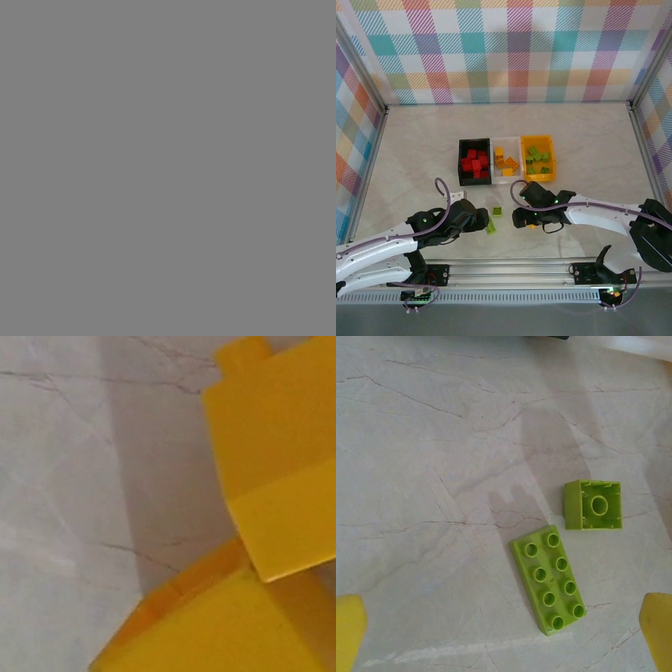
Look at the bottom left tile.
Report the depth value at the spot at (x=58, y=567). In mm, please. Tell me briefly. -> The spot at (x=58, y=567) is at a depth of 133 mm.
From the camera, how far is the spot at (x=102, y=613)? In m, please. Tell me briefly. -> The spot at (x=102, y=613) is at a depth of 0.133 m.
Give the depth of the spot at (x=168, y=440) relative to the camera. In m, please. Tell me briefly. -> The depth of the spot at (x=168, y=440) is 0.121 m.
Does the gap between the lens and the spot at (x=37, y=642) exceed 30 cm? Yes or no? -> no
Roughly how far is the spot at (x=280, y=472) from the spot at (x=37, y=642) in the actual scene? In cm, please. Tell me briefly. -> Measured point to point, the spot at (x=280, y=472) and the spot at (x=37, y=642) are 7.6 cm apart.
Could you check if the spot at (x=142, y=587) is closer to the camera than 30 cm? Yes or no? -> yes
